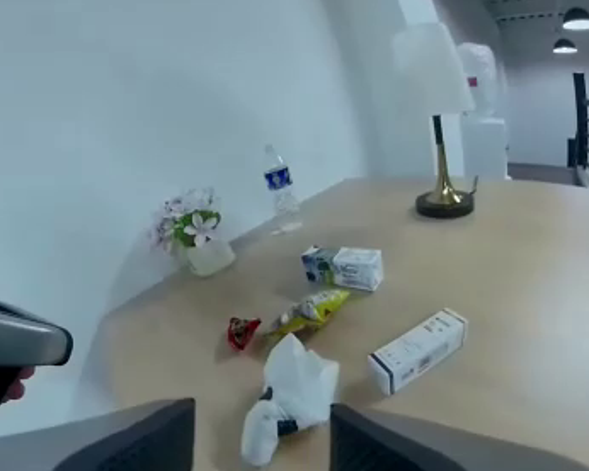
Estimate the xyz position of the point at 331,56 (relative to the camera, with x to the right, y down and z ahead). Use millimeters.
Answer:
(158, -732, 973)

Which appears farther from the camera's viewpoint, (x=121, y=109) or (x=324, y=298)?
(x=121, y=109)

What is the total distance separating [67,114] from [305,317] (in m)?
0.670

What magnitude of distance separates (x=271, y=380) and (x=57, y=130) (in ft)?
2.222

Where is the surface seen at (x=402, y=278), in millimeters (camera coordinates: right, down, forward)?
(164, 60, 371)

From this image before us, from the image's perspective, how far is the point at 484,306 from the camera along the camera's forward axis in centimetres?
27.1

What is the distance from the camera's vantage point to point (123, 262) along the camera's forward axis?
0.552 metres

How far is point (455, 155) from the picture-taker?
4.263ft

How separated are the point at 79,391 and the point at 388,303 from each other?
0.779 m

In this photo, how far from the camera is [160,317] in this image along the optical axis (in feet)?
1.452

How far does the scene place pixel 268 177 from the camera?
634 mm

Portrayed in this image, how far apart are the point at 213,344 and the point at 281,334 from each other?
0.111m

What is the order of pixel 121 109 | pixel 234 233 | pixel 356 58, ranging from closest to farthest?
pixel 121 109, pixel 234 233, pixel 356 58

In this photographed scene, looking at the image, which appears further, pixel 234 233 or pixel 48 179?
pixel 234 233

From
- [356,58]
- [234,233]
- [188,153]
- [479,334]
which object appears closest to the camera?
[479,334]

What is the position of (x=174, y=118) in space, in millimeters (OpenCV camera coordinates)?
(-304, -316, 614)

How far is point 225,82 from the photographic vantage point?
69.7cm

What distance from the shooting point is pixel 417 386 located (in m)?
0.205

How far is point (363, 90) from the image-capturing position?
1120 millimetres

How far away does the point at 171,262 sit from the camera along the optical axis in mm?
635

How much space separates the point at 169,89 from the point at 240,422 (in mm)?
746

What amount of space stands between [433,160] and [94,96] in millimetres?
1234

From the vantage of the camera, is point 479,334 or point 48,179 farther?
point 48,179
